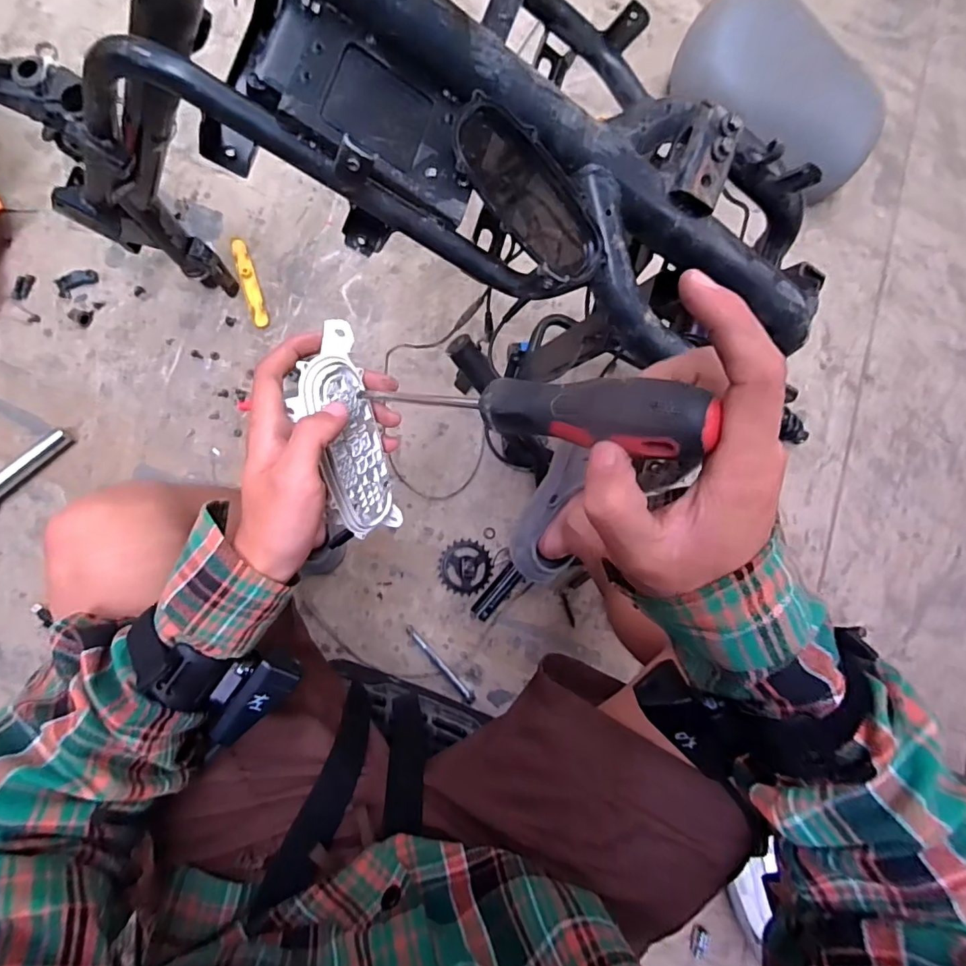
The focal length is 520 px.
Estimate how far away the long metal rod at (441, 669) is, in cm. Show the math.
Opposite edges: (408, 626), (474, 703)
Actual span ≈ 15.9 cm
Span in pixels = √((474 - 408)² + (703 - 626)²) = 101 px
Distance = focal length × actual span / span in pixels = 520 × 15.9 / 101 = 81.9 cm
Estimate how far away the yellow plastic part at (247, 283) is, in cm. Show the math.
Opposite edges: (235, 238), (263, 329)
Actual span ≈ 15.4 cm
Span in pixels = √((263 - 235)² + (329 - 238)²) = 95 px
Distance = focal length × actual span / span in pixels = 520 × 15.4 / 95 = 84.3 cm
